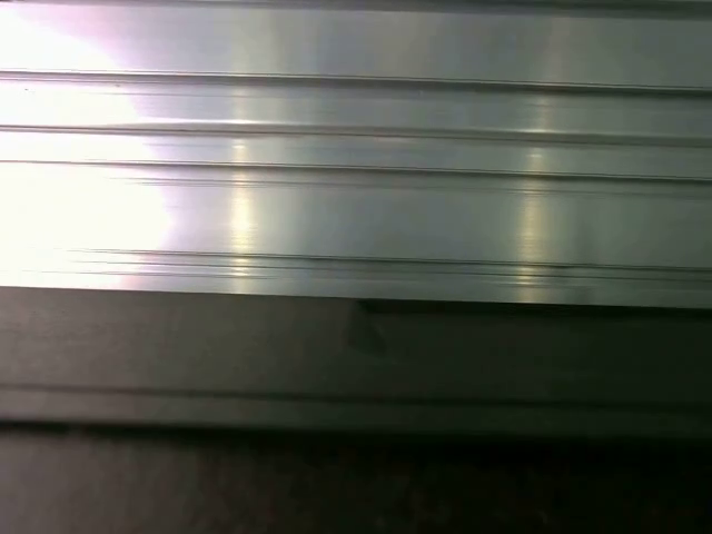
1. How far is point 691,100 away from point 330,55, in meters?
about 0.16 meters
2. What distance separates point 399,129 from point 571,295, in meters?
about 0.12 meters
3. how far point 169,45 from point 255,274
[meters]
about 0.11 meters
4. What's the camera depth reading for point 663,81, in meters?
about 0.19 meters
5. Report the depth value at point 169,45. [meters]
about 0.20 meters
